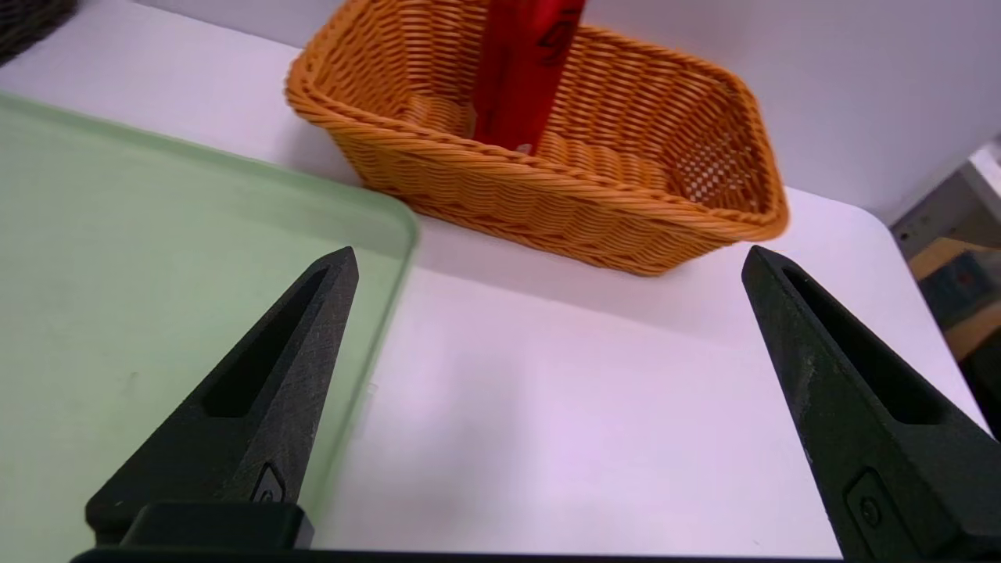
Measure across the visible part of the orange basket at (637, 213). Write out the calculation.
Actual size ≈ 28.7 cm
Edges: (295, 61), (784, 199)
Apparent size = √((784 − 295)² + (199 − 61)²) = 508 px
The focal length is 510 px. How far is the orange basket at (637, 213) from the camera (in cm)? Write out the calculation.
Distance from the camera = focal length × actual size / apparent size = 510 × 28.7 / 508 = 28.8 cm
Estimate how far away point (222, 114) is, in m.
0.367
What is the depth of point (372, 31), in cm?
34.5
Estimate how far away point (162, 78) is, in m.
0.379
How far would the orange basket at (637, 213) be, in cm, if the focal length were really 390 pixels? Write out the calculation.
Distance from the camera = focal length × actual size / apparent size = 390 × 28.7 / 508 = 22.0 cm
